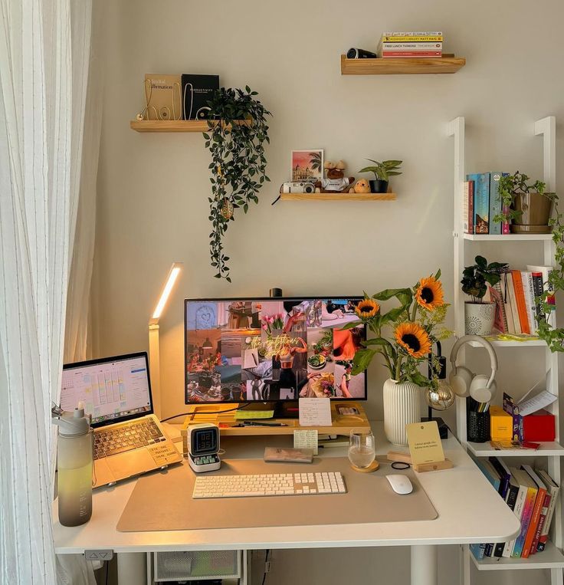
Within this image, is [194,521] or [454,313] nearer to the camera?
[194,521]

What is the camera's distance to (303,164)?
2.21 metres

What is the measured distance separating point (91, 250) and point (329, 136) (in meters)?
0.96

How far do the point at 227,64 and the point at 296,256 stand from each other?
2.48ft

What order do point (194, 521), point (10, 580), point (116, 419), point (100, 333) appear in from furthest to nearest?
point (100, 333) > point (116, 419) > point (194, 521) > point (10, 580)

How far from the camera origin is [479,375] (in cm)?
208

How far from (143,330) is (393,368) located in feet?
3.15

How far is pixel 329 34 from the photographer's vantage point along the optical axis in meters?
2.18

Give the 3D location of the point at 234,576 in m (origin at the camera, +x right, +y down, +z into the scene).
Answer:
(-0.14, 0.84, 1.73)

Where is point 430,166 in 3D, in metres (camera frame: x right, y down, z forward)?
(0.56, -0.48, 2.23)

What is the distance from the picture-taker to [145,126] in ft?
6.86

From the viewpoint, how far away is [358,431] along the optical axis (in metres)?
1.96

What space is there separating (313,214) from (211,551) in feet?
4.01

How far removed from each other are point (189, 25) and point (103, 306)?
3.61ft

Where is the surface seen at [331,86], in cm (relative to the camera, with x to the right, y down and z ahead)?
(18, -77, 220)

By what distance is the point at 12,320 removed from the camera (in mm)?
1138

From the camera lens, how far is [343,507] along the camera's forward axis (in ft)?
5.21

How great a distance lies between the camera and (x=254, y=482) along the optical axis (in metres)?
1.73

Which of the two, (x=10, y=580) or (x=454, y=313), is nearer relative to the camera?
(x=10, y=580)

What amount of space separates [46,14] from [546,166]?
1686 mm

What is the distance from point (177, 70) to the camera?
2.19 metres

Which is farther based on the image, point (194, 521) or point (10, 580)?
point (194, 521)

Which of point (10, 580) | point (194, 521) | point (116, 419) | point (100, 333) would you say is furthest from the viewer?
point (100, 333)
